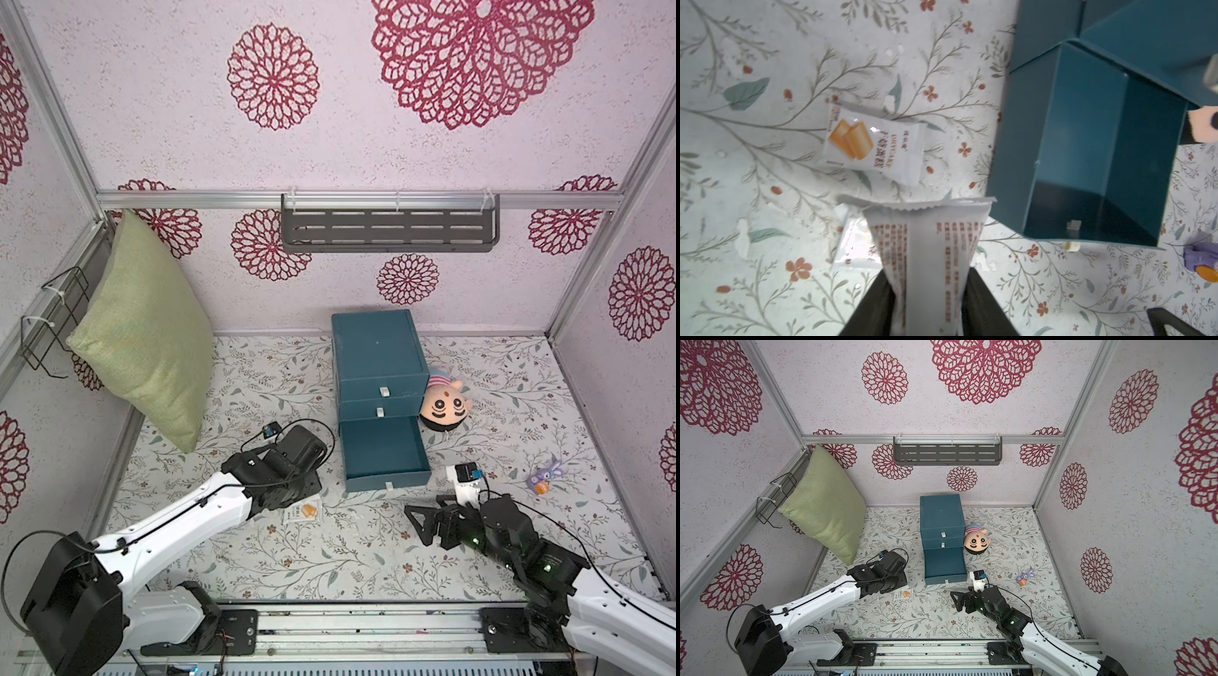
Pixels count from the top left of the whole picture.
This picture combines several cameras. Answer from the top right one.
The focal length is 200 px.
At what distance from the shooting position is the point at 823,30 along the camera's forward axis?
6.03 inches

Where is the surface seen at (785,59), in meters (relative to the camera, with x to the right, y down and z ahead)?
(-0.127, -0.078, 0.144)

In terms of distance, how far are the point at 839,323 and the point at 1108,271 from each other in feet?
1.135

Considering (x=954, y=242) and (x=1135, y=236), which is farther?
(x=1135, y=236)

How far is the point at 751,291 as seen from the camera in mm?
145

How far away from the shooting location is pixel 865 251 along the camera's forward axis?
0.531 ft

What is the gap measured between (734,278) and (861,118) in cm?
14.9

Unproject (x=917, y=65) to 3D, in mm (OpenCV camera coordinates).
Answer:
(-31, -89, 183)

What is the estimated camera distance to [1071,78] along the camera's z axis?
0.241 metres

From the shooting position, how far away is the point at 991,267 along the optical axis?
225 millimetres

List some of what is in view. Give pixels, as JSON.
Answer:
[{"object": "white packet", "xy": [927, 235]}]

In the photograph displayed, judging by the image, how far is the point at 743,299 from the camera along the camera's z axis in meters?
0.143

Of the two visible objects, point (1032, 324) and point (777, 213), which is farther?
point (1032, 324)

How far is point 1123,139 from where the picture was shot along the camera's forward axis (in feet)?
0.914

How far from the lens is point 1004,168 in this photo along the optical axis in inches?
7.81

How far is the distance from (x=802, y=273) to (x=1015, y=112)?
227mm

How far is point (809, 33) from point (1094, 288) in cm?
42.4

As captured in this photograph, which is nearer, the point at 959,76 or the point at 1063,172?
the point at 959,76
